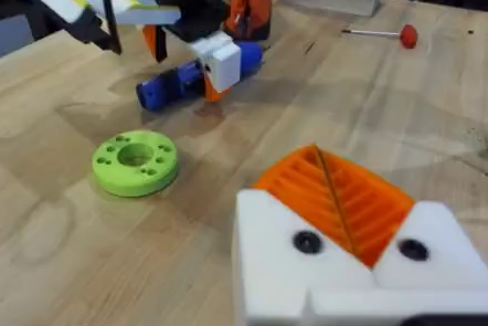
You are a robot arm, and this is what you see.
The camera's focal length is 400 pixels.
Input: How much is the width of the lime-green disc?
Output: 8.7 cm
